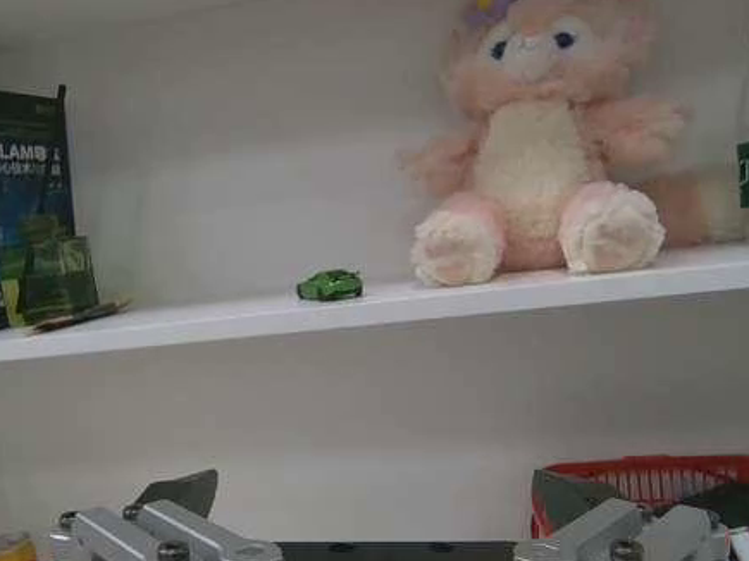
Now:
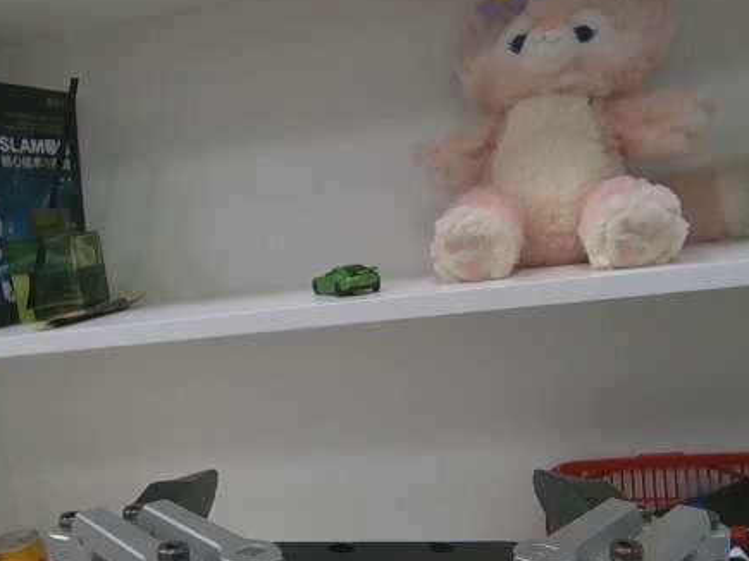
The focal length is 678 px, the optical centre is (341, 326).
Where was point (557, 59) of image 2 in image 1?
[537, 65]
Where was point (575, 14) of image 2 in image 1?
[556, 21]
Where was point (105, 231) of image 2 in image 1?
[95, 236]
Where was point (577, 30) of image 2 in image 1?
[557, 36]
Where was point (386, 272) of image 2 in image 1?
[369, 277]
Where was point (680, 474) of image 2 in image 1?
[665, 476]
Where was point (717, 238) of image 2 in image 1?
[697, 242]
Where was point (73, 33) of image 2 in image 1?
[62, 40]
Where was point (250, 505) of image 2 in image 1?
[240, 507]
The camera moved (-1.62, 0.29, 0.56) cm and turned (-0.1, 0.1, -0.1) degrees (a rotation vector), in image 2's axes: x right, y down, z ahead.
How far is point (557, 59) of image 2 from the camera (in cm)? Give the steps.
Same point in image 1: (537, 65)
Lens distortion: small
With the camera's turn undone = (537, 65) rotated by (0.1, -0.1, 0.1) degrees = (536, 64)
Disparity in x = 536 - 557 = -21 px
Pixels from centre = 536 - 341 = 195 px
Depth = (focal length * move right - pixels from centre * move ahead) / disparity = (678 * (-1.62) - 195 * 0.56) / (-21) = (-1098.36 - 109.2) / (-21) = -1207.56 / (-21) = 57.5 cm
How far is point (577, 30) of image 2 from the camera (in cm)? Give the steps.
Same point in image 1: (557, 36)
Lens distortion: small
With the camera's turn undone = (557, 36) rotated by (0.1, -0.1, 0.1) degrees = (556, 35)
Disparity in x = 556 - 577 = -21 px
Pixels from centre = 556 - 341 = 215 px
Depth = (focal length * move right - pixels from centre * move ahead) / disparity = (678 * (-1.62) - 215 * 0.56) / (-21) = (-1098.36 - 120.4) / (-21) = -1218.76 / (-21) = 58.0 cm
